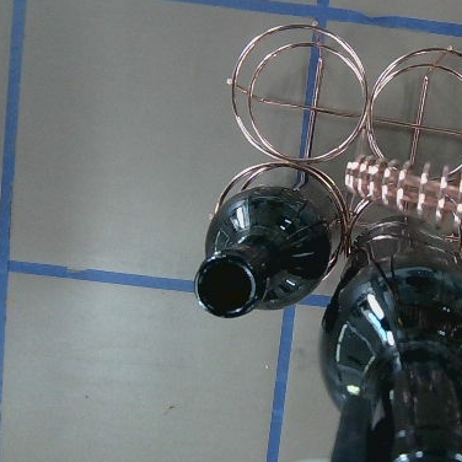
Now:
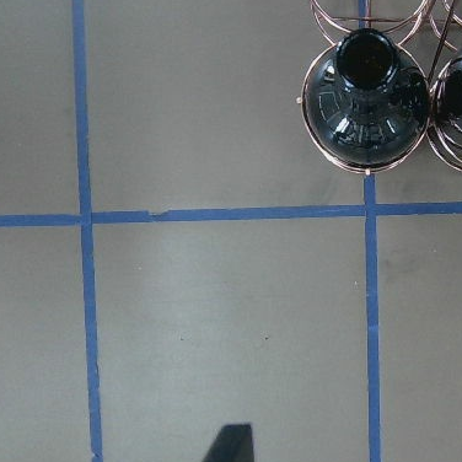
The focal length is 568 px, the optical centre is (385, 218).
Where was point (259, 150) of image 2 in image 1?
[187, 223]
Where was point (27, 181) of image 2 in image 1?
out of view
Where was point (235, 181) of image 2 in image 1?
[158, 250]
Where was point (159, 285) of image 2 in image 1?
[69, 341]
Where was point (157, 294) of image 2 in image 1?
[67, 349]
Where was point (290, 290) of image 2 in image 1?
[201, 364]
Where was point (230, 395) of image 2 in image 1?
[129, 456]
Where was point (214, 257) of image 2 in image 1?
[128, 322]
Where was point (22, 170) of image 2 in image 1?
out of view
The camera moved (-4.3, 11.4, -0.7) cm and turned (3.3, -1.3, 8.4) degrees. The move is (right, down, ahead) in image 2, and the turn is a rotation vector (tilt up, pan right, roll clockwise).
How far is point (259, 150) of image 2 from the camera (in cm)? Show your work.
In image 1: (187, 223)
Lens distortion: small
With the camera's turn undone = (187, 223) rotated by (-3.3, 1.3, -8.4) degrees = (206, 283)
Disparity in y = 283 - 150 = 133 px
Pixels from centre = 283 - 218 = 65 px
Depth = (focal length * move down - pixels from centre * move ahead) / disparity = (568 * 11.4 - 65 * (-0.7)) / 133 = (6475.2 - (-45.5)) / 133 = 6520.7 / 133 = 49.0 cm
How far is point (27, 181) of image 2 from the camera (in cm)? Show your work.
In image 1: out of view, so can't triangulate
Depth: about 48.7 cm
